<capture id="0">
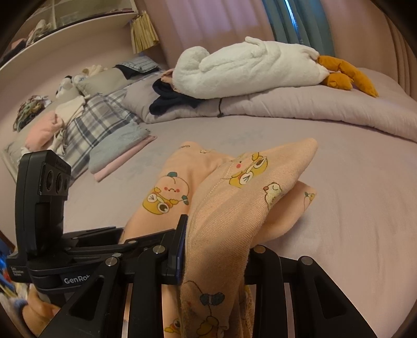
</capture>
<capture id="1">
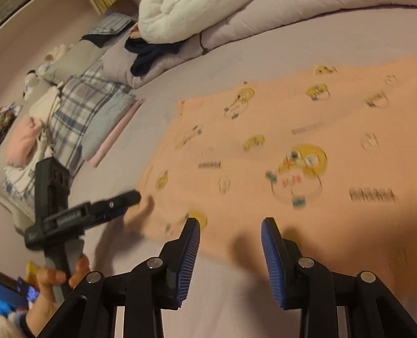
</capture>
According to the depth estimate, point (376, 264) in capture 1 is 8.0 centimetres from the camera.
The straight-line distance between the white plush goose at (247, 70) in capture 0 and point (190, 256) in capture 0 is 40.9 centimetres.
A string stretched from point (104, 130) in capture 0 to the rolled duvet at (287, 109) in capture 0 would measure 64.5 centimetres.
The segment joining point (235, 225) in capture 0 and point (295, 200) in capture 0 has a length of 5.9 centimetres.
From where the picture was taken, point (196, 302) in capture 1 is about 15.2 centimetres away.
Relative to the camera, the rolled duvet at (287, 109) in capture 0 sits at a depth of 33.1 centimetres.
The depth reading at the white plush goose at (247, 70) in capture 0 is 32.2 centimetres.
